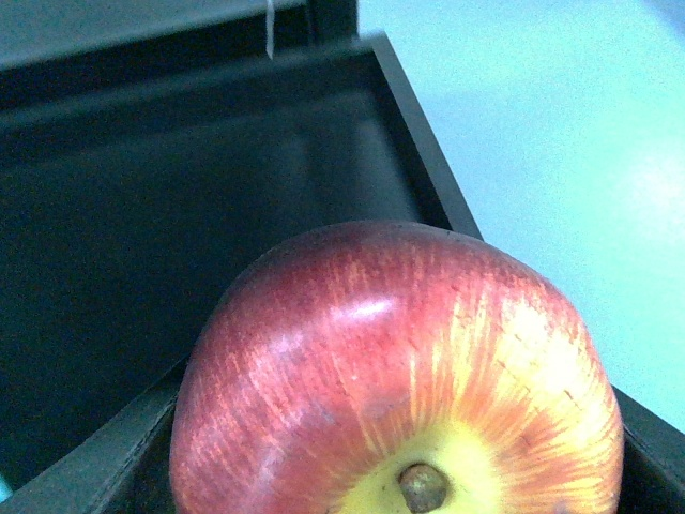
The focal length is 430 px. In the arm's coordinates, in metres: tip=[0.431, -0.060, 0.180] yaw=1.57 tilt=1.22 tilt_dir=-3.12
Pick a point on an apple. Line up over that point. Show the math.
Apple: pixel (386, 368)
Where the gripper would land: (376, 357)
Gap right in the image ≈ 0.000 m
Gap up in the image ≈ -0.022 m
Image right, in the arm's axes = (cos(yaw), sin(yaw)) = (cos(1.57), sin(1.57)) = (0.001, 1.000)
Image up, in the arm's axes = (-sin(yaw), cos(yaw)) = (-1.000, 0.001)
Move = gap right × image right + gap up × image up = 0.000 × (0.001, 1.000) + (-0.022) × (-1.000, 0.001) = (0.022, 0.000) m
Goal = tip + move = (0.431, -0.060) + (0.022, 0.000) = (0.453, -0.060) m
Length of the move = √(0.022² + 0.000²) = 0.022 m
Already lined up (within 0.02 m)? 0.022 ≥ 0.02, so no
